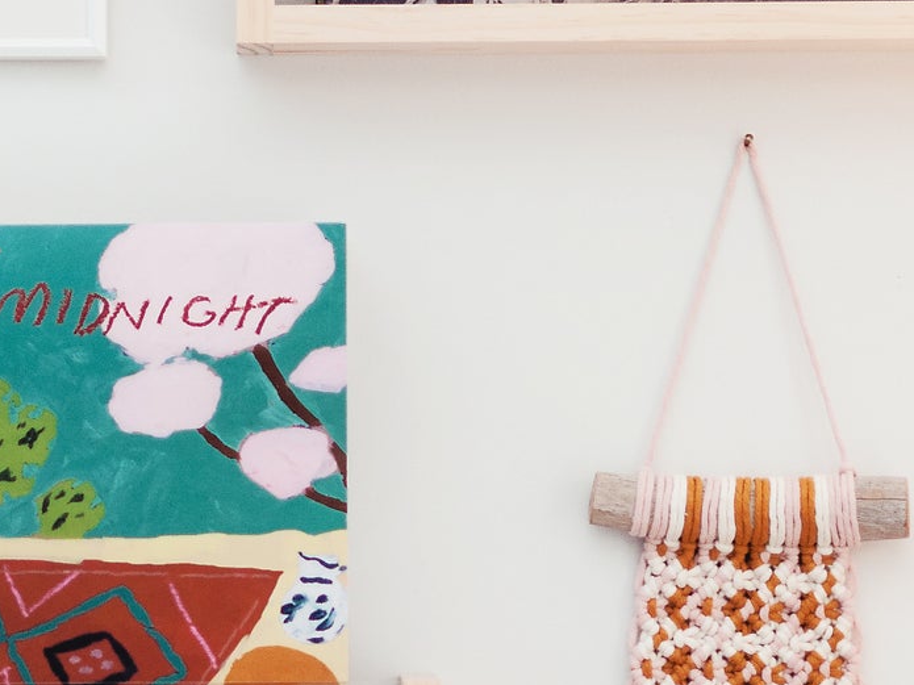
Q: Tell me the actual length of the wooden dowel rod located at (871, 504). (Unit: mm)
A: About 163 millimeters.
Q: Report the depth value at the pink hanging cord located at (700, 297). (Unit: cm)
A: About 128.3 centimeters.
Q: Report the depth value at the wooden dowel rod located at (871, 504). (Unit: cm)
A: About 126.2 centimeters.
